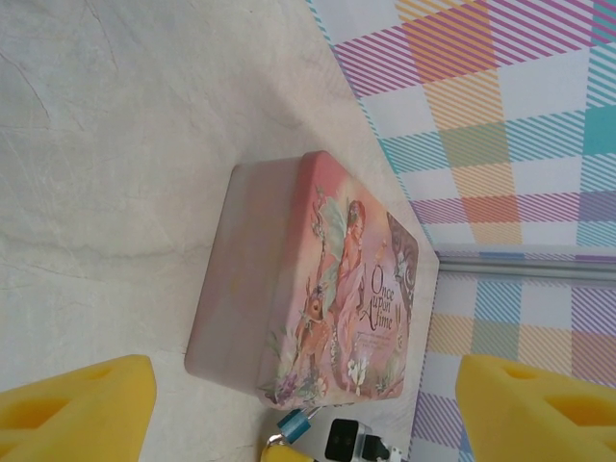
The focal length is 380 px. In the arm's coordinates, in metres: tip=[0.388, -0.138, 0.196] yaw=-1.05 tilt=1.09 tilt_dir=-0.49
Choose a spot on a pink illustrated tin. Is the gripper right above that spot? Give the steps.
Pink illustrated tin: at (302, 320)
Spot straight below the gripper: (1, 312)
Offset right in the image ≈ 0.137 m
Offset up in the image ≈ -0.017 m
Image right, in the arm's axes = (cos(yaw), sin(yaw)) = (cos(-1.05), sin(-1.05)) = (0.498, -0.867)
Image up, in the arm's axes = (-sin(yaw), cos(yaw)) = (0.867, 0.498)
Move = offset right × image right + offset up × image up = 0.137 × (0.498, -0.867) + (-0.017) × (0.867, 0.498) = (0.053, -0.127) m
Goal = tip + move = (0.388, -0.138) + (0.053, -0.127) = (0.441, -0.265) m
Distance to move = √(0.053² + (-0.127)²) = 0.138 m
Lined up (within 0.02 m)? 0.138 ≥ 0.02, so no
